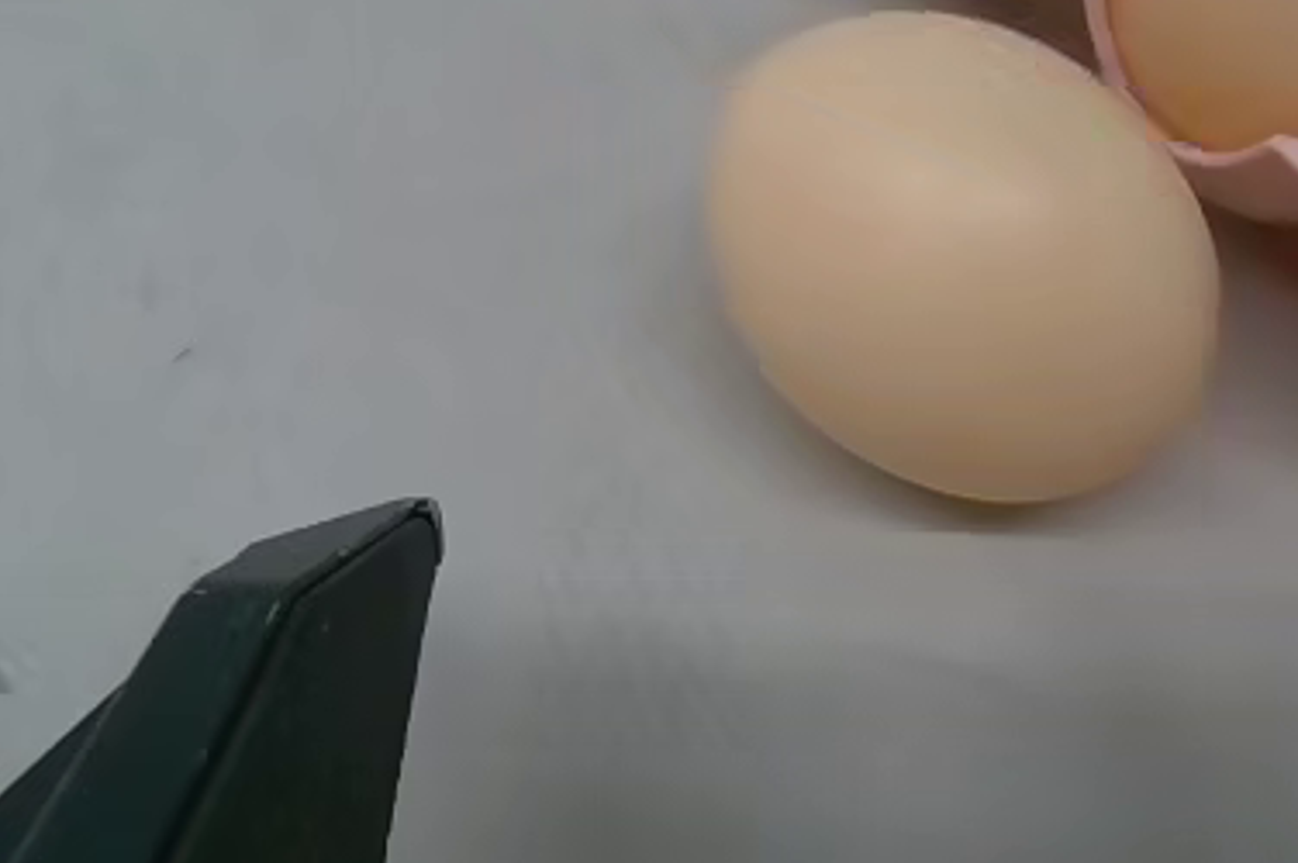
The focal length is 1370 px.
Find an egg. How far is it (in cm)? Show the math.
Pixel: (961, 246)
Opposite edges: (716, 258), (1213, 258)
Span in pixels = 1213 - 716 = 497 px
Physical span ~ 4.4 cm
Depth = focal length * physical span / span in pixels = 1370 * 4.4 / 497 = 12.1 cm
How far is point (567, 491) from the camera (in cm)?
13.1
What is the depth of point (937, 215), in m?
0.112
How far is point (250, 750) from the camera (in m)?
0.068
